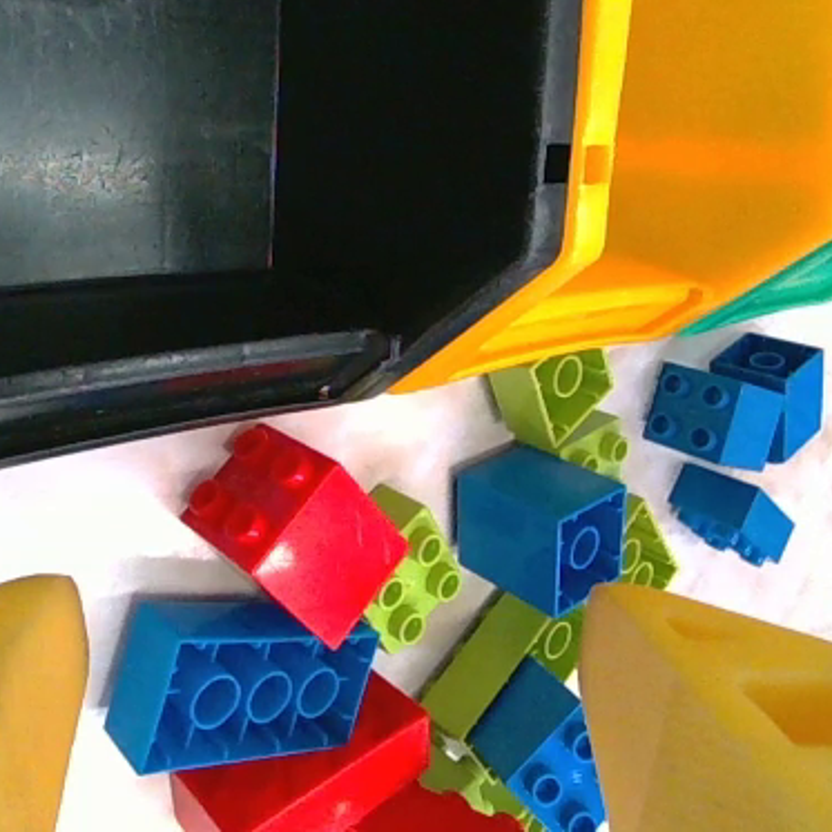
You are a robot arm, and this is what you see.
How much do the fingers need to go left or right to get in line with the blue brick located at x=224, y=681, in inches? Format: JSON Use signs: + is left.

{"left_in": 1.0}

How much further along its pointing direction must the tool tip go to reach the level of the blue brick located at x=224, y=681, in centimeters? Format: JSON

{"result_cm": 7.7}

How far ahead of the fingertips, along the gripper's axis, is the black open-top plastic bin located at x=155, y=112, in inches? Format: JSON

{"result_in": 4.6}

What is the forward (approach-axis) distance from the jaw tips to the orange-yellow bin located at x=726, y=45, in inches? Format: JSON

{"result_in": 7.2}

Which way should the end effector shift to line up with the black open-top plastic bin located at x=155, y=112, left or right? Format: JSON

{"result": "left"}

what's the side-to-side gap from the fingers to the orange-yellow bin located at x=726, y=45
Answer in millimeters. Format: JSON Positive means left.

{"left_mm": -109}

